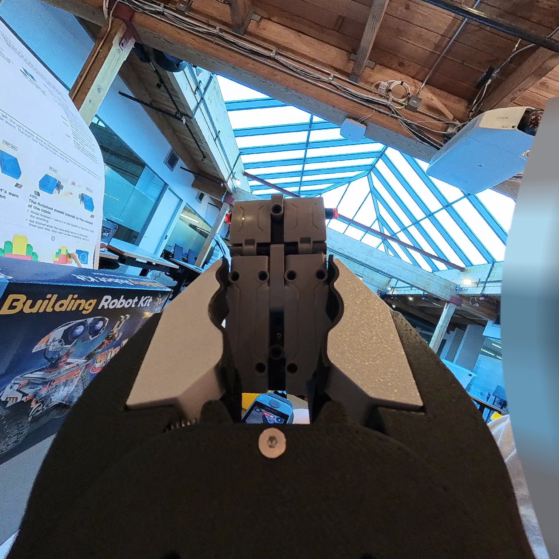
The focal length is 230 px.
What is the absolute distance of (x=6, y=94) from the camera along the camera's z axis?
277 mm

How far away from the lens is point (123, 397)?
0.063 metres

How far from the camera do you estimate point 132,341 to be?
3.10 inches

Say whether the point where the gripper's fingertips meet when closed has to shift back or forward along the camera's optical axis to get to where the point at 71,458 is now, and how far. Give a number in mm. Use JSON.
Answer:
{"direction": "back", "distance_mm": 101}

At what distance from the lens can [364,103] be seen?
2286mm

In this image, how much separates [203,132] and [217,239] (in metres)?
4.051

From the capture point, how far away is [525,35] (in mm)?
1398

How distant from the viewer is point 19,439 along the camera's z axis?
0.266 meters

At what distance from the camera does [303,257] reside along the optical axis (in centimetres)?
13.2

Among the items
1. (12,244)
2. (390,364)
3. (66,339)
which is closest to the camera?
(390,364)

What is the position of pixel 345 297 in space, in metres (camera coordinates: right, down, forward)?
(0.028, 0.008, 0.098)

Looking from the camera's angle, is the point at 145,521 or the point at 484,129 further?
the point at 484,129

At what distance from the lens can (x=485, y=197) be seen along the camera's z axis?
437.4cm

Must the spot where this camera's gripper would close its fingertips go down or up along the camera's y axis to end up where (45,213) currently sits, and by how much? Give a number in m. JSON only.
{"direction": "up", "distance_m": 0.080}

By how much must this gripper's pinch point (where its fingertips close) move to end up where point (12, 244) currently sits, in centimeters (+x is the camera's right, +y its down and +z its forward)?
(-33.4, -2.9, 14.1)

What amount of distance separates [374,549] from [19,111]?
49.2 cm

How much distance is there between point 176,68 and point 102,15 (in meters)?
0.758

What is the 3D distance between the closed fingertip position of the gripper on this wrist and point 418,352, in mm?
98

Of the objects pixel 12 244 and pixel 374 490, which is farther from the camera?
pixel 12 244

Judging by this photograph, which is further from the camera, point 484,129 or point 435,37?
point 435,37

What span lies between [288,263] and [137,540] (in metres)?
0.111

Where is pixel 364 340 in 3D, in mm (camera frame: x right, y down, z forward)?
(29, 20, 79)

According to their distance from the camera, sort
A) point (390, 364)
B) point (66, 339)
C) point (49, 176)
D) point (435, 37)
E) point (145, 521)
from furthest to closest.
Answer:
point (435, 37), point (49, 176), point (66, 339), point (390, 364), point (145, 521)

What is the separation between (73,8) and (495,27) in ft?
12.966

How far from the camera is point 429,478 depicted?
45 mm

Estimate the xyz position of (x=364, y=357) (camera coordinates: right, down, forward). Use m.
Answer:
(0.026, 0.024, 0.073)

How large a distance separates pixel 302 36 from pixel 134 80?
3.458 metres
